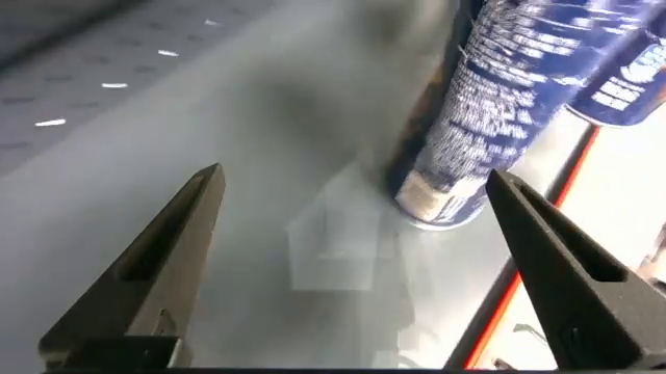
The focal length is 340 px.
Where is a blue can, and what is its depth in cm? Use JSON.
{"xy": [542, 42], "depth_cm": 11.4}
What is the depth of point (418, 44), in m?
0.329
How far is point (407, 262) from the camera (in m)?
0.215
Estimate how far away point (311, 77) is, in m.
0.294
